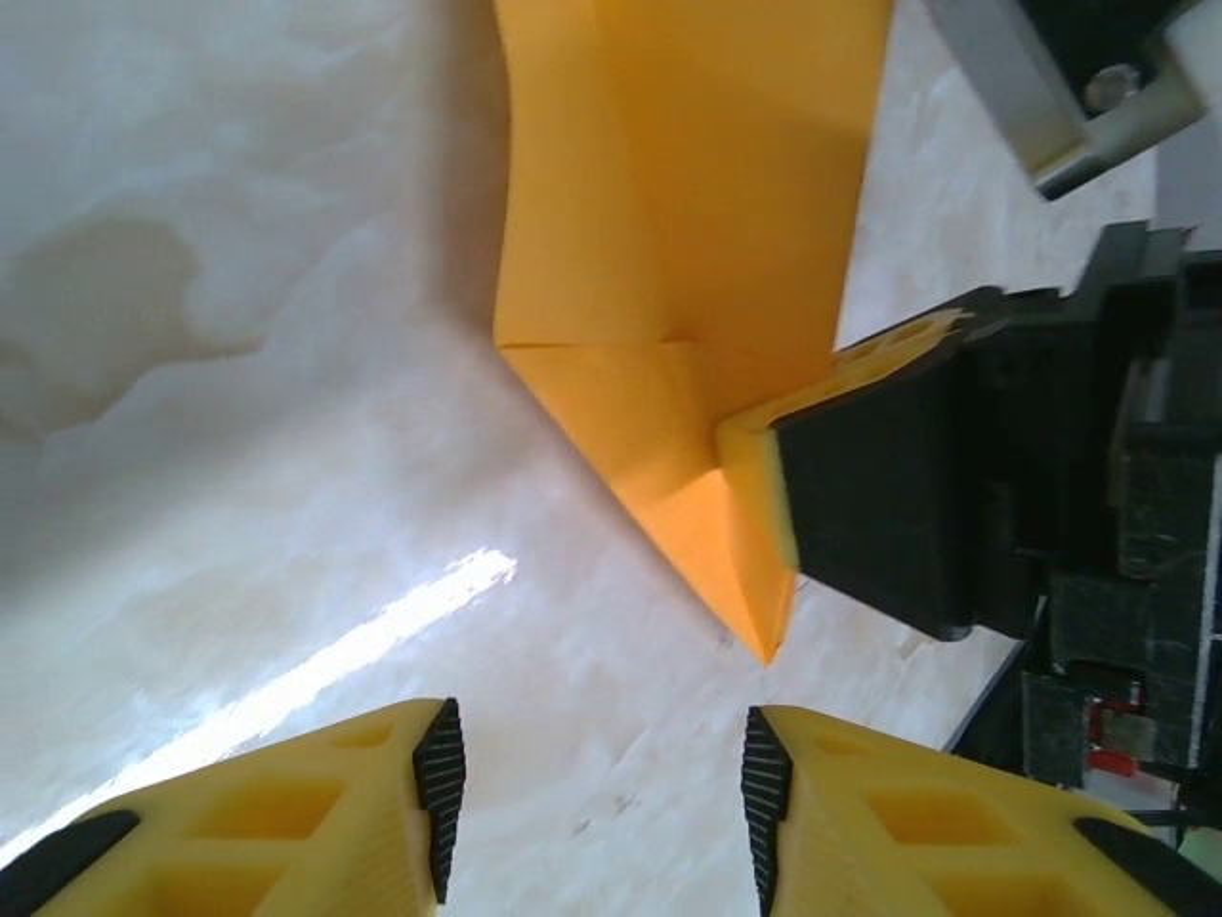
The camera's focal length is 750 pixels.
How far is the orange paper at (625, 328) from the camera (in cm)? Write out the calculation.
Real size ≈ 7.1 cm
Edges: (495, 328), (833, 330)
Size in the image = sqrt((833 - 495)^2 + (330 - 328)^2) = 338 px
Distance from the camera = focal length * real size / size in the image = 750 * 7.1 / 338 = 15.8 cm
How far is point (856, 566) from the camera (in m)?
0.154
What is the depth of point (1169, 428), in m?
0.093
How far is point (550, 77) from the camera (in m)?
0.154
